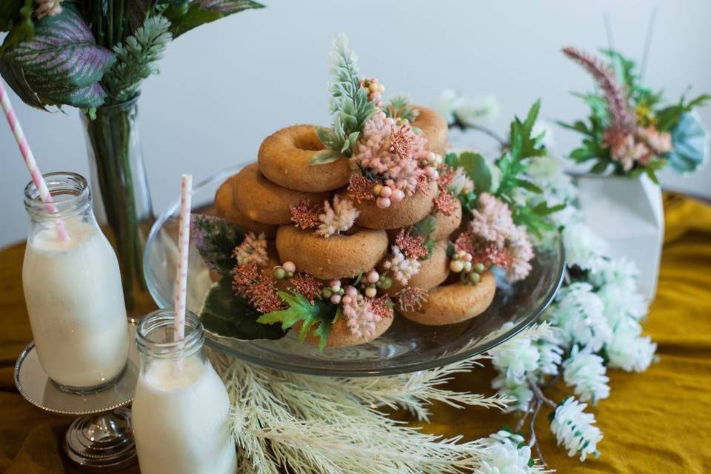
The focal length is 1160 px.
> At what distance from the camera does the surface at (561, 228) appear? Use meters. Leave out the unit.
0.928
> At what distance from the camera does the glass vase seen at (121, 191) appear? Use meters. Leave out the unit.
0.842
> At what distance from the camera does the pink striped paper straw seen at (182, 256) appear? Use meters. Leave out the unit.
0.674
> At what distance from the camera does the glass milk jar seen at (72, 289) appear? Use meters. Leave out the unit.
0.724
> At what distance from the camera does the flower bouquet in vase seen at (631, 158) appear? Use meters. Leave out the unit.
0.971
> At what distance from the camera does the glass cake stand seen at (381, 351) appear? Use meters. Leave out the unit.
0.805
